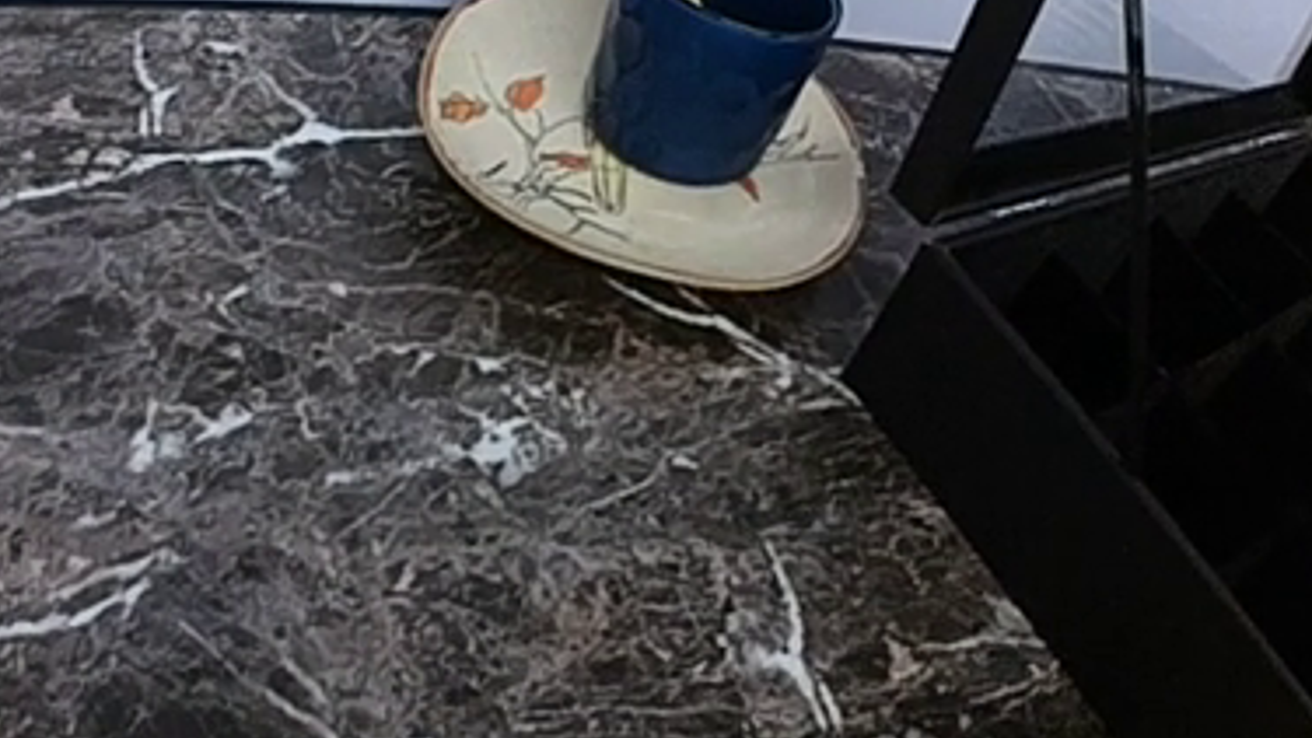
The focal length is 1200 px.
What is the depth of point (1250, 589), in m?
0.397
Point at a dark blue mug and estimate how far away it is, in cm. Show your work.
Location: (690, 92)
Opposite edges: (611, 18), (807, 83)
Size in pixels = √((807 - 611)² + (83 - 18)²) = 206 px
Real size ≈ 8.1 cm
Depth = focal length × real size / size in pixels = 1200 × 8.1 / 206 = 47.2 cm
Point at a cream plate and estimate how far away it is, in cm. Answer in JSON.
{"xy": [512, 50], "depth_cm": 52.6}
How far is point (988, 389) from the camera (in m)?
0.402
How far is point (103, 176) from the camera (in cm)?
42.9
